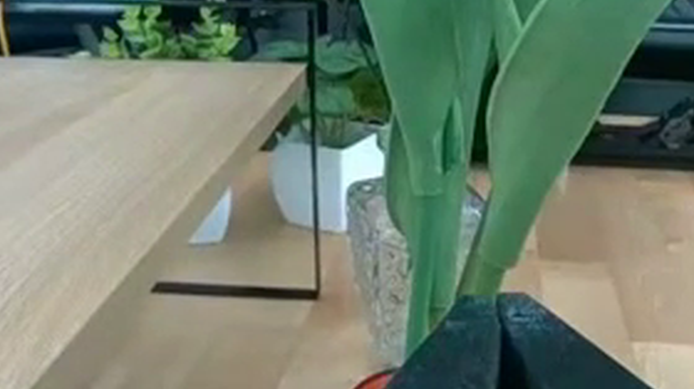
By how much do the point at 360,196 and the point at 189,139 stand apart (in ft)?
0.375

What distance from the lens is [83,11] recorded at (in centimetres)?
206.3

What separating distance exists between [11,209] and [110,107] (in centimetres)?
12.1

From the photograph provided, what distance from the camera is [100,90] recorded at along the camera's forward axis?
0.401 metres

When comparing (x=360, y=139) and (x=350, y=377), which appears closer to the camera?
(x=350, y=377)

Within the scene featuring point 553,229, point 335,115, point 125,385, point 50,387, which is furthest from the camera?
point 553,229

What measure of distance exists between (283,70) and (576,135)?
0.327 m

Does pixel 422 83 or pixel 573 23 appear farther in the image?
pixel 422 83

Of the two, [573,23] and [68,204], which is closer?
[573,23]

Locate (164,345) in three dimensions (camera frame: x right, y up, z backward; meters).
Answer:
(-0.104, -0.086, -0.466)

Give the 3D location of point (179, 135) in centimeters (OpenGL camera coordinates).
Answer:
(-6.8, 2.4, -33.2)

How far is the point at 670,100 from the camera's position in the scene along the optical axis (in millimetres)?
780

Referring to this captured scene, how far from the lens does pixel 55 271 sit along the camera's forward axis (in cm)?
22.0

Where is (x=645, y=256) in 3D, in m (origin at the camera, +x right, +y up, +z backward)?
(0.214, -0.044, -0.563)

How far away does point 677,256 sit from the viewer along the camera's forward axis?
1.843 ft

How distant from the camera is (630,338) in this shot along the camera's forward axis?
1.517ft

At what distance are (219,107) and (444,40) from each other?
239 millimetres

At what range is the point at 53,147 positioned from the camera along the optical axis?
0.317 meters

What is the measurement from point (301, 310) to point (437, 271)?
1.114 feet

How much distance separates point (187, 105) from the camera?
1.237ft

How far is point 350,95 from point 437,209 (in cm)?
39.8

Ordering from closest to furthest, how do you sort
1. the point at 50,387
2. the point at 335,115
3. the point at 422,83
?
1. the point at 422,83
2. the point at 50,387
3. the point at 335,115

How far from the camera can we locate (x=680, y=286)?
52.1 centimetres
